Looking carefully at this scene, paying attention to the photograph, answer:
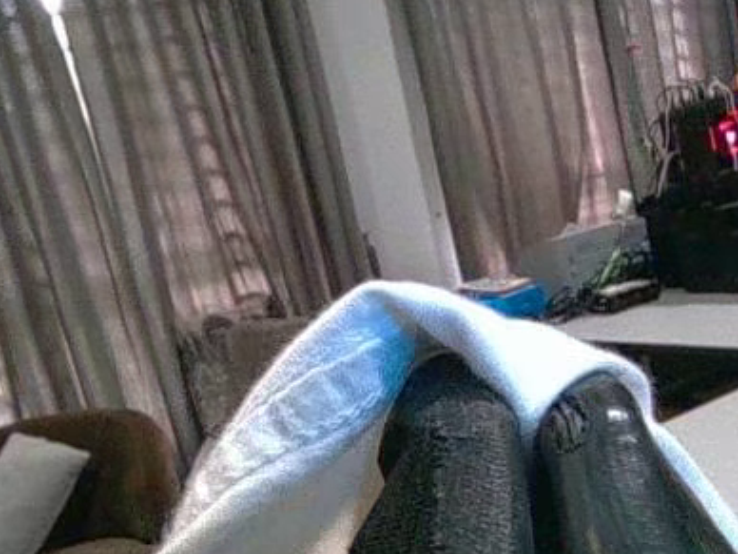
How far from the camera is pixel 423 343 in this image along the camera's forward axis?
95mm

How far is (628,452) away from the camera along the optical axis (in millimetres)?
68

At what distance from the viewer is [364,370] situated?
0.10 m

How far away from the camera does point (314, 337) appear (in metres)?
0.10

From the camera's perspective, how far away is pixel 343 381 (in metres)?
0.10

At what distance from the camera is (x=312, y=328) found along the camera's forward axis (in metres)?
0.10

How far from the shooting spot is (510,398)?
0.267 feet

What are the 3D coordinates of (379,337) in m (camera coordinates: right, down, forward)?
(0.001, 0.008, 0.096)

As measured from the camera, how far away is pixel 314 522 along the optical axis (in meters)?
0.10

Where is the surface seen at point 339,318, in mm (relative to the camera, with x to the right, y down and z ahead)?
(-4, 5, 98)

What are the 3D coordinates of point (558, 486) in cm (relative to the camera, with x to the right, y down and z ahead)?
(1.7, 1.9, 6.8)

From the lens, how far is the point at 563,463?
0.07 meters
